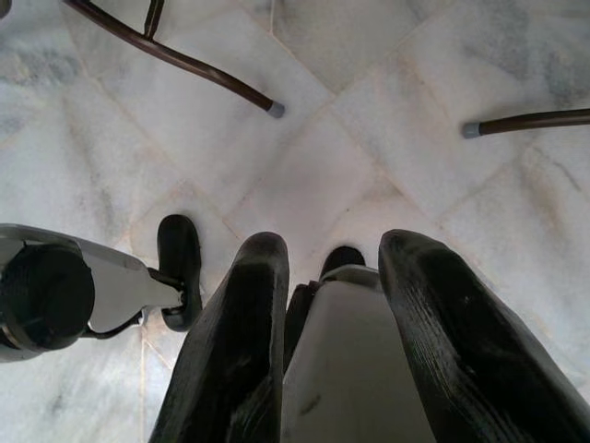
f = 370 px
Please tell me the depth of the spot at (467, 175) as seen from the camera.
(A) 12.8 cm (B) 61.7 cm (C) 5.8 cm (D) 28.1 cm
B
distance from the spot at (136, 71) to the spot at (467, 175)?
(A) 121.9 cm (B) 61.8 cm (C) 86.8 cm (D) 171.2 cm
B
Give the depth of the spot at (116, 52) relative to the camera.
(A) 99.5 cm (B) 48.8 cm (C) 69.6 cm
C
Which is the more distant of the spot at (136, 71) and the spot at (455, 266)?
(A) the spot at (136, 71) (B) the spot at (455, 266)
A
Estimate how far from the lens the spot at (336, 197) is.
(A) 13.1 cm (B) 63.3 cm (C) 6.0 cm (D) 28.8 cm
B
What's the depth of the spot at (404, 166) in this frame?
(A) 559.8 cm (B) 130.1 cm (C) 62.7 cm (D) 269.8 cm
C
